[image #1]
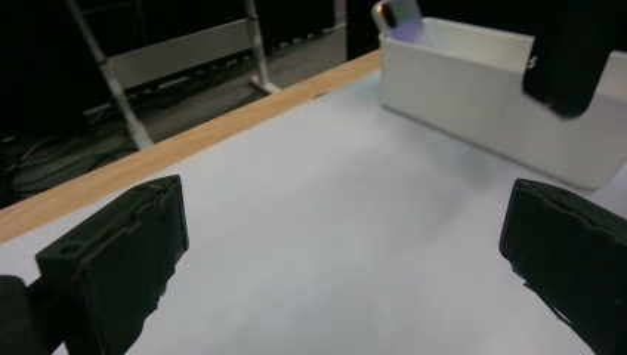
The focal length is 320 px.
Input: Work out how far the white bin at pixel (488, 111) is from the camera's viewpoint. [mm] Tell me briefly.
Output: That's 330 mm.
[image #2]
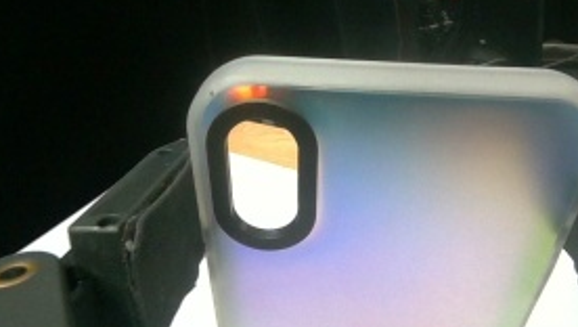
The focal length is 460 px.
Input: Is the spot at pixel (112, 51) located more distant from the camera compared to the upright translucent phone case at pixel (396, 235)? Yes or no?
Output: yes
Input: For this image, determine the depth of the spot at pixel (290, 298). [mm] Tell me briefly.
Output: 91 mm, roughly.
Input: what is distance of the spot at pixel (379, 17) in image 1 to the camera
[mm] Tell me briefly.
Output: It's roughly 381 mm from the lens.
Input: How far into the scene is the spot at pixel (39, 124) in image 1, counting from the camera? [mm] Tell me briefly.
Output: The spot at pixel (39, 124) in image 1 sits about 1473 mm away.
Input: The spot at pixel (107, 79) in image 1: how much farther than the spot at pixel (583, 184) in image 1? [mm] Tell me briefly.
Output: Just about 1097 mm.
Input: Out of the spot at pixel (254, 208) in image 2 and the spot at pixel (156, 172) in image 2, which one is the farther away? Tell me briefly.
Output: My answer is the spot at pixel (254, 208) in image 2.
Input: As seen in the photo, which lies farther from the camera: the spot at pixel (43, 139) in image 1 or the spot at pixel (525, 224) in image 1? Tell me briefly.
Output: That's the spot at pixel (43, 139) in image 1.
